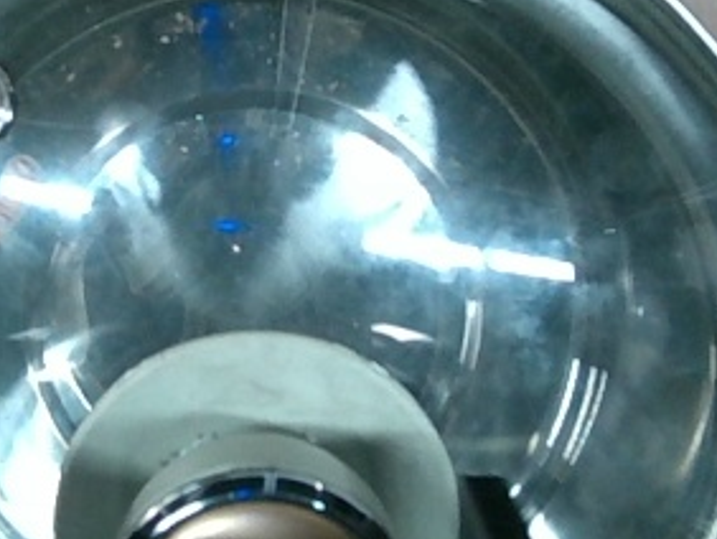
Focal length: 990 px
**Question:** camera-to-surface at (202, 225) minus camera-to-surface at (690, 87)?
**Answer:** 40 mm

**Question:** Distance, the surface at (16, 34) to the surface at (570, 87)?
**Answer:** 115 mm

**Question:** More than 120 mm between the camera and the surface at (405, 443)? Write 1 for yes and 0 for no.
**Answer:** 1

